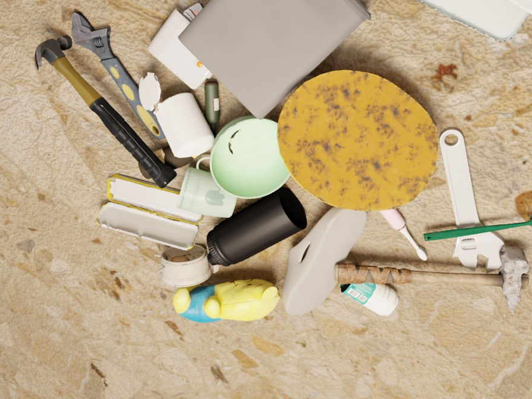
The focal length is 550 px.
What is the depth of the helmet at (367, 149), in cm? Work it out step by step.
Edge pixels: (277, 140), (438, 140)
Real size across the line of sight ≈ 25.8 cm
Size in pixels = 438 - 277 = 161 px
Depth = focal length × real size / size in pixels = 550 × 25.8 / 161 = 88.1 cm
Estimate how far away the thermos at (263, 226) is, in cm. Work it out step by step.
Edge pixels: (207, 256), (301, 204)
Real size across the line of sight ≈ 20.3 cm
Size in pixels = √((301 - 207)² + (256 - 204)²) = 107 px
Depth = focal length × real size / size in pixels = 550 × 20.3 / 107 = 104.3 cm
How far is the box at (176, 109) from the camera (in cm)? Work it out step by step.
Edge pixels: (149, 72), (201, 154)
Real size across the line of sight ≈ 17.1 cm
Size in pixels = √((201 - 149)² + (154 - 72)²) = 97 px
Depth = focal length × real size / size in pixels = 550 × 17.1 / 97 = 97.0 cm
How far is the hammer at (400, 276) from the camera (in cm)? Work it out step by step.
Edge pixels: (336, 265), (520, 295)
Real size across the line of sight ≈ 32.7 cm
Size in pixels = √((520 - 336)² + (295 - 265)²) = 186 px
Depth = focal length × real size / size in pixels = 550 × 32.7 / 186 = 96.7 cm
